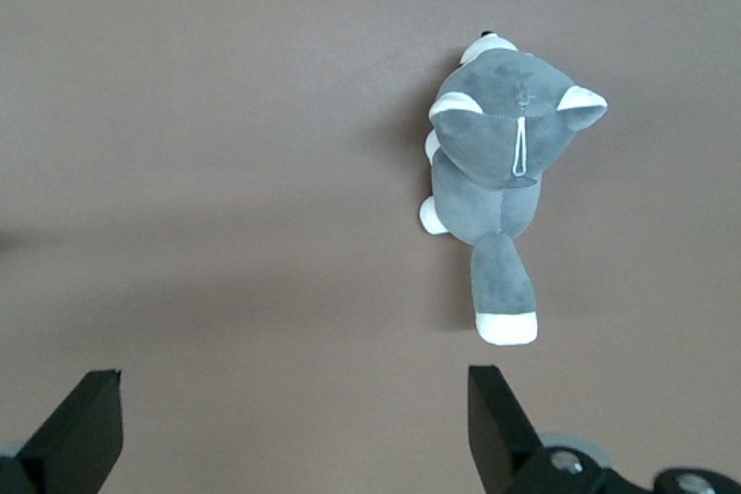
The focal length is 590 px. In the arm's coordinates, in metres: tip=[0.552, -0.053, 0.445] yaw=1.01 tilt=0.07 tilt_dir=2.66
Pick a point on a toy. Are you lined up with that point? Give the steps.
Toy: pixel (507, 113)
Spot straight below the gripper: (322, 197)
Gap right in the image ≈ 0.148 m
Gap up in the image ≈ 0.081 m
Image right, in the arm's axes = (cos(yaw), sin(yaw)) = (cos(1.01), sin(1.01)) = (0.532, 0.847)
Image up, in the arm's axes = (-sin(yaw), cos(yaw)) = (-0.847, 0.532)
Move = gap right · image right + gap up · image up = 0.148 · (0.532, 0.847) + 0.081 · (-0.847, 0.532) = (0.010, 0.168) m
New position = tip + move = (0.552, -0.053) + (0.010, 0.168) = (0.562, 0.115) m
Distance to move = √(0.010² + 0.168²) = 0.168 m
Lined up (within 0.02 m)? 0.168 ≥ 0.02, so no
